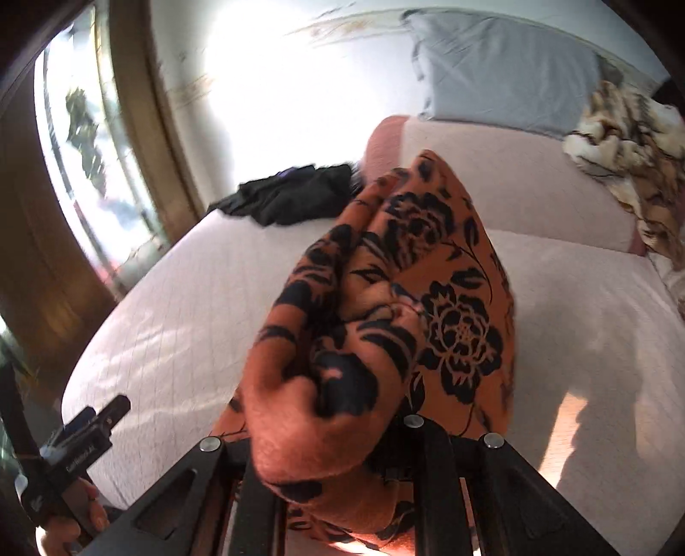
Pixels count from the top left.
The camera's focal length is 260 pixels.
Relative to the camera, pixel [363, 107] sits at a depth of 0.657 m.
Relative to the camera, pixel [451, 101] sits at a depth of 0.458 m.
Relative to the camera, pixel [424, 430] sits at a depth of 0.075 m.
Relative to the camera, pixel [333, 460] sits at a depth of 0.054 m.
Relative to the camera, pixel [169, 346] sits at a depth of 0.345 m.
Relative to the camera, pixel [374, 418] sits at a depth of 0.064 m.
